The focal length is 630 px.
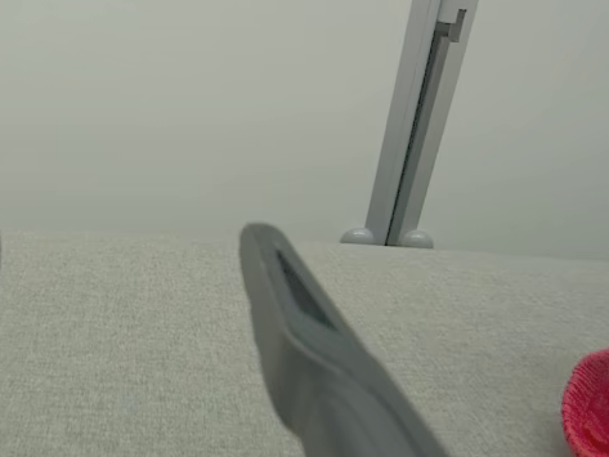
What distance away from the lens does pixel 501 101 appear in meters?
0.78

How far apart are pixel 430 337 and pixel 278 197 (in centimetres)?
41.7

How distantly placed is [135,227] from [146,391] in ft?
1.59

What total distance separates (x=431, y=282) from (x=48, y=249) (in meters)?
0.26

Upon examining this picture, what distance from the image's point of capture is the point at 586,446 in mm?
294

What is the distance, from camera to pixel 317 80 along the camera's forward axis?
2.373 ft

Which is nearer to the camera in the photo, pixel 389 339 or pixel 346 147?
pixel 389 339

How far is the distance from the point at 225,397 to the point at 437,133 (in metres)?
0.54

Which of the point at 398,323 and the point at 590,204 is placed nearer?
the point at 398,323

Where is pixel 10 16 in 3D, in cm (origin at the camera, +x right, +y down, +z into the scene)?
(-31.0, -23.1, 62.5)

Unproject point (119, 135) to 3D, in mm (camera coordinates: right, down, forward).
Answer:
(-210, -108, 709)

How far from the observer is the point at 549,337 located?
0.41 m

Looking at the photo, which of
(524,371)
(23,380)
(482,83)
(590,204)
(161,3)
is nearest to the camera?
(23,380)

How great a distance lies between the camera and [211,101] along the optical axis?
0.71 metres

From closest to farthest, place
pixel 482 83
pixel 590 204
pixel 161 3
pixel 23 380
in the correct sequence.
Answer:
1. pixel 23 380
2. pixel 161 3
3. pixel 482 83
4. pixel 590 204

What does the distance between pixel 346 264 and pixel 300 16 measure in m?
0.34

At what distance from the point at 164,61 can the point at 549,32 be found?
411 mm

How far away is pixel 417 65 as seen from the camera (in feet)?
2.43

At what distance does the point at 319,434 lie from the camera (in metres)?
0.08

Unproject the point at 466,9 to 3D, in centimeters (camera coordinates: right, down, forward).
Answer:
(16.8, -23.3, 72.2)

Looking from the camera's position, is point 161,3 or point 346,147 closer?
point 161,3

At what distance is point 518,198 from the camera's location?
0.84m

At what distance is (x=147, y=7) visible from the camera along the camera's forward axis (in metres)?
0.65
